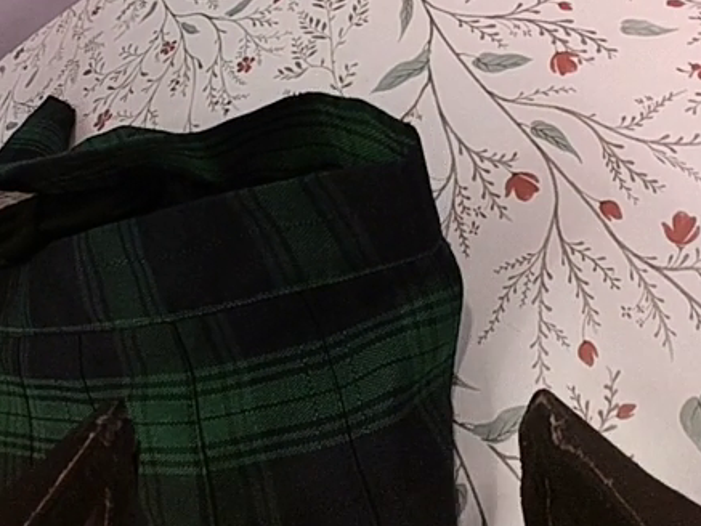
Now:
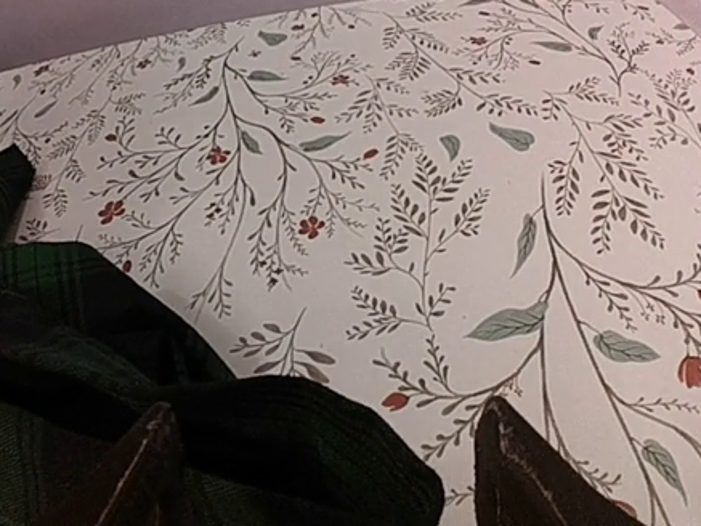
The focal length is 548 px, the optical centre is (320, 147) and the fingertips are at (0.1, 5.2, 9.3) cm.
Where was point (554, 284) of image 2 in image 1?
[433, 35]
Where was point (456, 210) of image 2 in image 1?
[349, 11]
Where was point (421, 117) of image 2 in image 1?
out of view
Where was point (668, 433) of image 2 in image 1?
[551, 113]
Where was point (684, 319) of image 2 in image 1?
[548, 27]
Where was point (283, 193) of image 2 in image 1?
[220, 51]
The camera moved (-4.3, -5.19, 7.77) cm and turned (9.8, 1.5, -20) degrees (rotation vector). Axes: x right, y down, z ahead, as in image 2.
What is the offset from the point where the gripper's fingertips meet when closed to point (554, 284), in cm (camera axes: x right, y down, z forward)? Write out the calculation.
In image 1: (433, 35)
Lens distortion: too large to triangulate
Depth by eye ≈ 23.4 cm
Right of the camera ≈ 10.9 cm
Down from the camera ≈ 6.4 cm
From the fingertips = (right, down, depth) − fingertips = (10.9, 6.4, 23.4) − (0.1, 5.2, 9.3) = (10.8, 1.2, 14.1) cm
Would closing now pinch that exact spot? no
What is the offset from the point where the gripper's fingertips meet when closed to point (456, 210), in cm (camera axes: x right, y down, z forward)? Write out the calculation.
In image 1: (349, 11)
Lens distortion: small
Without the rotation = (349, 11) rotated by (-9.8, -1.5, 20) degrees = (362, 121)
Disparity in x = 362 − 456 = -94 px
Pixels from centre = 362 − 320 = 42 px
Depth = (focal length × move right − pixels from centre × move ahead) / disparity = (548 × (-4.3) − 42 × 7.77) / (-94) = (-2356.4 − 326.34) / (-94) = -2682.74 / (-94) = 28.5 cm
Right of the camera ≈ 7.3 cm
Down from the camera ≈ 3.4 cm
From the fingertips = (right, down, depth) − fingertips = (7.3, 3.4, 28.5) − (0.1, 5.2, 9.3) = (7.2, -1.8, 19.2) cm
Would closing now pinch that exact spot? no
